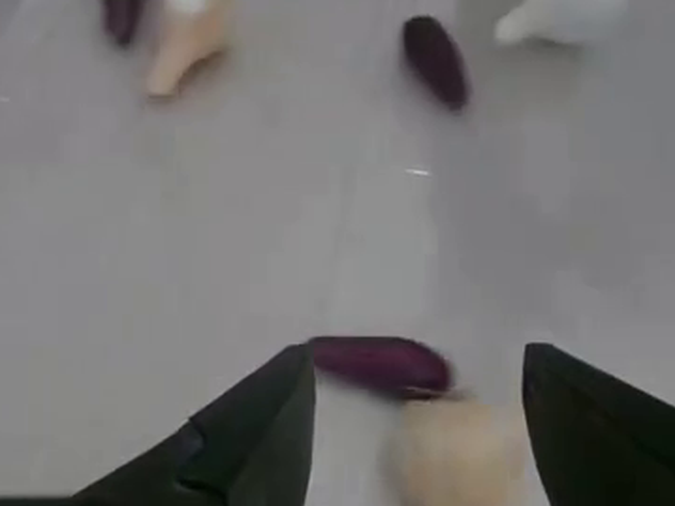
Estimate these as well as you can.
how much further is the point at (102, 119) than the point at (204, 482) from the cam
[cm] around 25.6 centimetres
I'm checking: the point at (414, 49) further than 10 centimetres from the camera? yep
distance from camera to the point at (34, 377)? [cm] around 24.6 centimetres
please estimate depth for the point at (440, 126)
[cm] around 32.9 centimetres
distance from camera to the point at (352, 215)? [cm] around 29.6 centimetres
